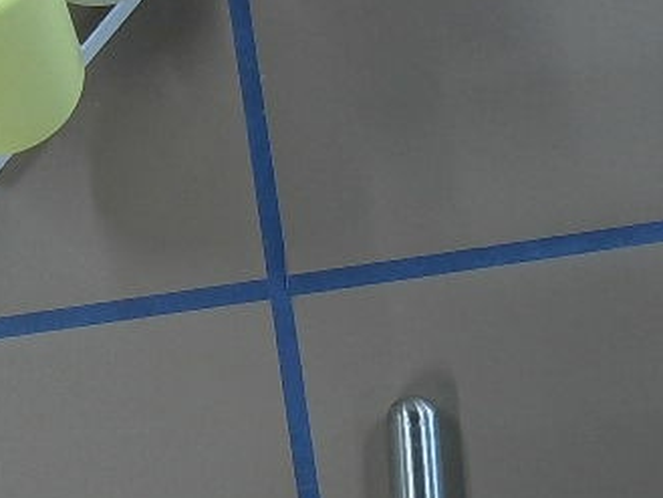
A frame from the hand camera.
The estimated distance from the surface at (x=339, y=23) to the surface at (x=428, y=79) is 0.050 m.
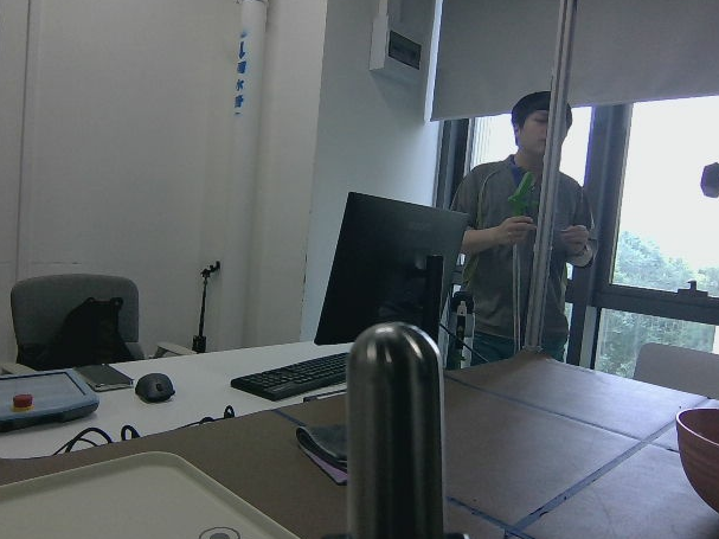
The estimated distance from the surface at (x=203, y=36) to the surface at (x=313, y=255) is 1.267 m.
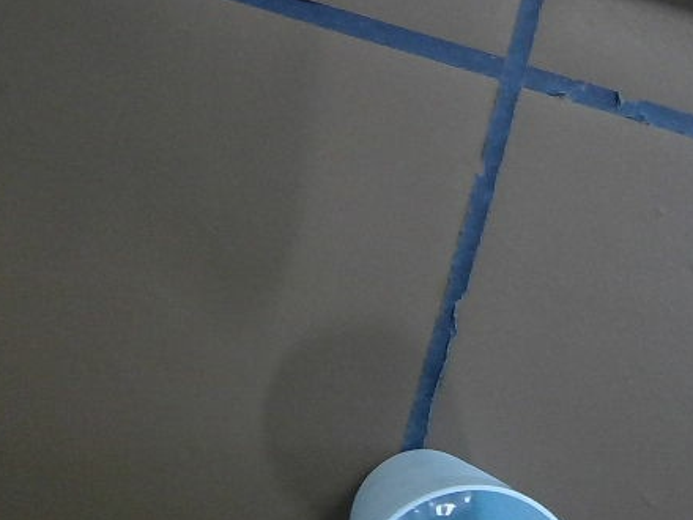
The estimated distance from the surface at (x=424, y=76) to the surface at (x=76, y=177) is 0.148 m.
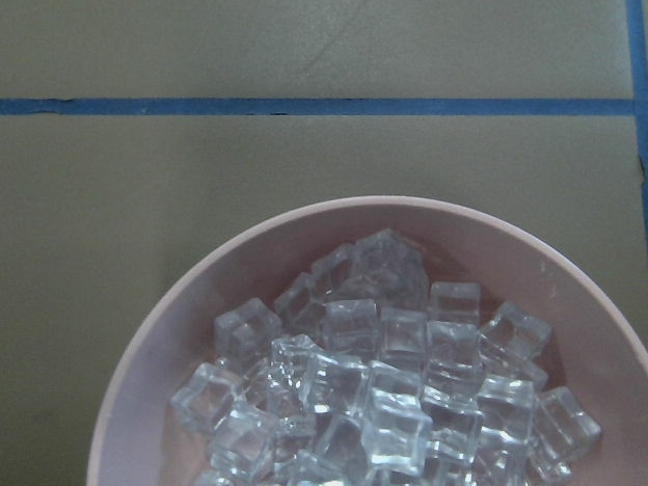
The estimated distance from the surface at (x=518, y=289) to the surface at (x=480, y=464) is 0.074 m.
